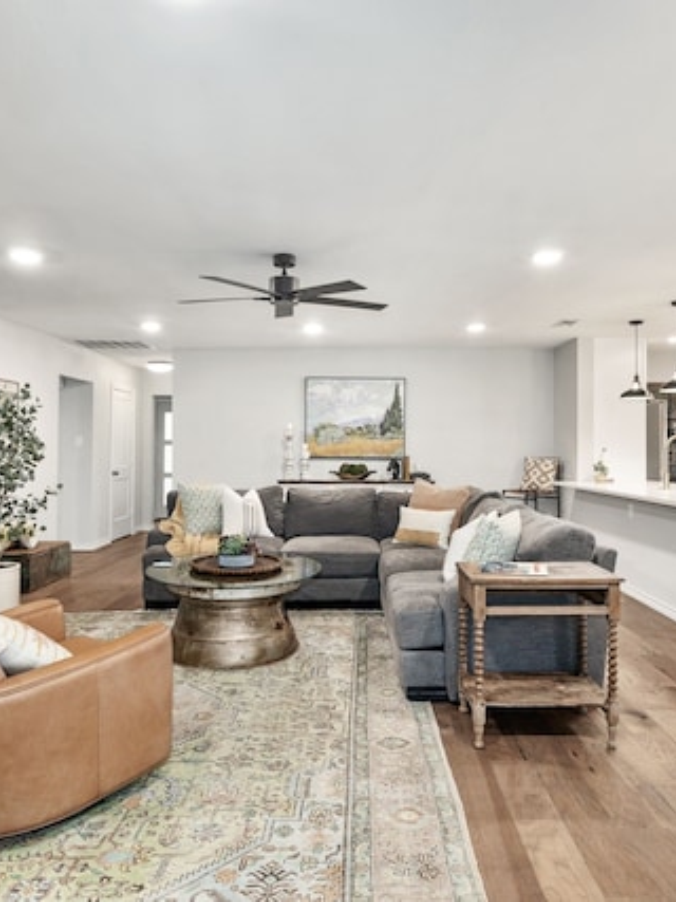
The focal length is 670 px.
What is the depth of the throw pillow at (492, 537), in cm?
332.2
